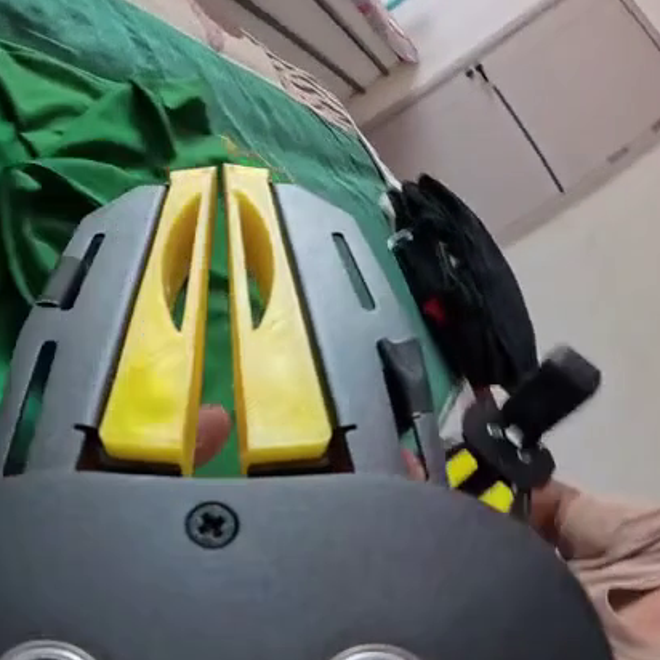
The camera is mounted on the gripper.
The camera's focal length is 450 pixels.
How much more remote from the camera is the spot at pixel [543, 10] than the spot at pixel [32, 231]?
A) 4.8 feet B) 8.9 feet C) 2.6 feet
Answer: B
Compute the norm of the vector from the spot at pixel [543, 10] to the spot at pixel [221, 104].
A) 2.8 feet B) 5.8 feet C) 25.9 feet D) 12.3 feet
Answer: D
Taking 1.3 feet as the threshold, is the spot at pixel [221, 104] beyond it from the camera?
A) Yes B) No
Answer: A
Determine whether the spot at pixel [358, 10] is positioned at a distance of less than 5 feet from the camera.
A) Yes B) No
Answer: B
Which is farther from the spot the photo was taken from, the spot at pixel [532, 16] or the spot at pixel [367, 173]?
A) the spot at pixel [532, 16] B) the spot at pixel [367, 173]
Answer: A
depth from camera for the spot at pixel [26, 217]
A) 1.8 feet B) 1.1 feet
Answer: B
